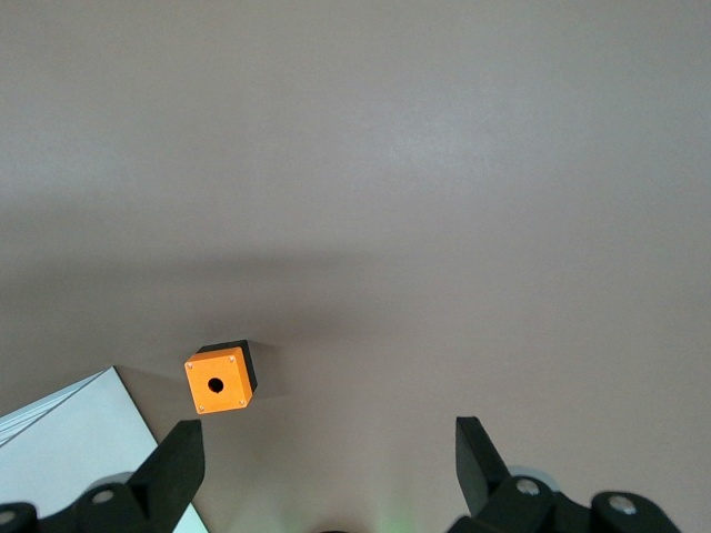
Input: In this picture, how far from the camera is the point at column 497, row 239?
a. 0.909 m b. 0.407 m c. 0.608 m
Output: c
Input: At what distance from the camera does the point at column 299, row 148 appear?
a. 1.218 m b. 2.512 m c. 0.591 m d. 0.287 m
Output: c
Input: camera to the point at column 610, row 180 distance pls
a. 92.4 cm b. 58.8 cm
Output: b
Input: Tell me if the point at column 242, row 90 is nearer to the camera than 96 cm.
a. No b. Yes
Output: b
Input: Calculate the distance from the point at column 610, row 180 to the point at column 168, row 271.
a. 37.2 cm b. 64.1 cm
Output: b
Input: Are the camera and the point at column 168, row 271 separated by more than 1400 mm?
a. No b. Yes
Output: a
